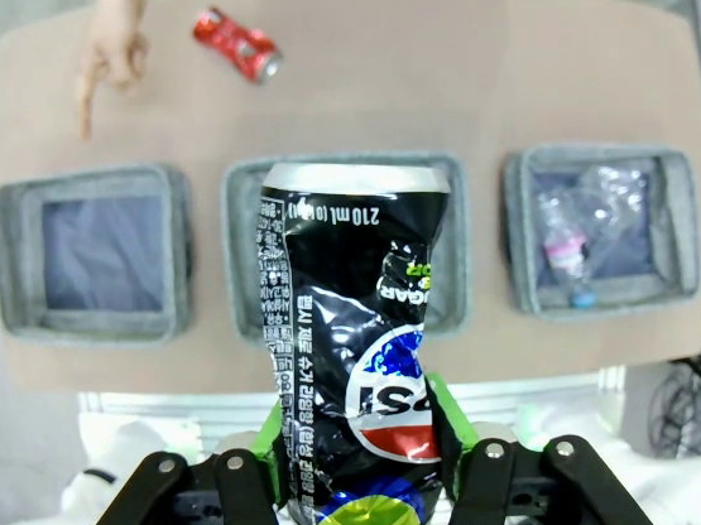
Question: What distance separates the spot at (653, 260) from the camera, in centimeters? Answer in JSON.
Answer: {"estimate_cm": 60.5}

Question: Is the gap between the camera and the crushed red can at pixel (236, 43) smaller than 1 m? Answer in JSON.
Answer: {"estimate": true}

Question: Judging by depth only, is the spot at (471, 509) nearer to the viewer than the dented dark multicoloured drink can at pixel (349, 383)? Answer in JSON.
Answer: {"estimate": true}

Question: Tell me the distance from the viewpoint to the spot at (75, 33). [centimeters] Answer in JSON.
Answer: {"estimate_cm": 56.6}

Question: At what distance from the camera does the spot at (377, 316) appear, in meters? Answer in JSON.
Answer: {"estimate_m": 0.106}

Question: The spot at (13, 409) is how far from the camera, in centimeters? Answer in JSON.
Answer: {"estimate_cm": 155.1}

